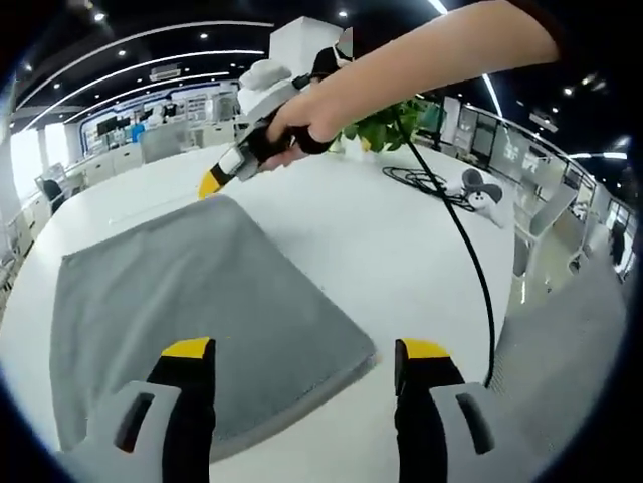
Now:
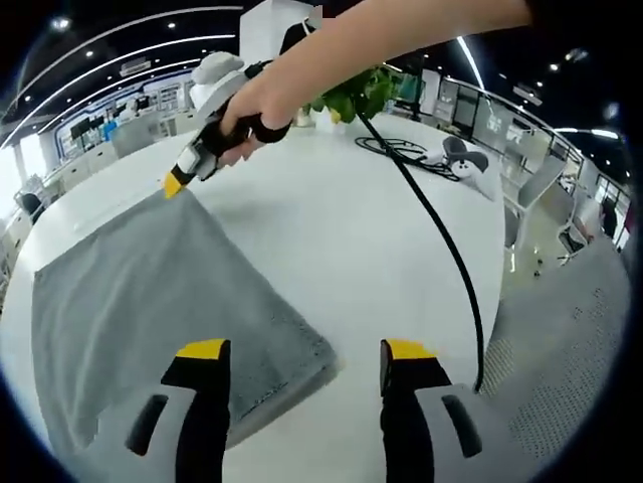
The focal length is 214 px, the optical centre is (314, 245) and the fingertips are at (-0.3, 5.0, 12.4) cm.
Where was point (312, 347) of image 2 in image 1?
[358, 342]
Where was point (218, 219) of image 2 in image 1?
[261, 227]
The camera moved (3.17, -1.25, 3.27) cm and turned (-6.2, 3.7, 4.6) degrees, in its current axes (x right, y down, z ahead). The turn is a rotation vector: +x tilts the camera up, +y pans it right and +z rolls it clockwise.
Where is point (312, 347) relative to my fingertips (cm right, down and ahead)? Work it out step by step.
In image 1: (358, 342)
Lens distortion: too large to triangulate
Estimated depth ≈ 14.3 cm
Right of the camera ≈ -0.1 cm
Down from the camera ≈ 7.4 cm
From the fingertips = (right, down, depth) − fingertips = (-0.1, 7.4, 14.3) − (-0.3, 5.0, 12.4) = (0.2, 2.4, 1.9) cm
If I closed now, would that point be between the fingertips? no
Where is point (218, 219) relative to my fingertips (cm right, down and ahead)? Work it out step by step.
In image 1: (261, 227)
Lens distortion: too large to triangulate
Estimated depth ≈ 25.2 cm
Right of the camera ≈ -12.3 cm
Down from the camera ≈ -3.3 cm
From the fingertips = (right, down, depth) − fingertips = (-12.3, -3.3, 25.2) − (-0.3, 5.0, 12.4) = (-12.0, -8.3, 12.8) cm
If I closed now, would that point be between the fingertips? no
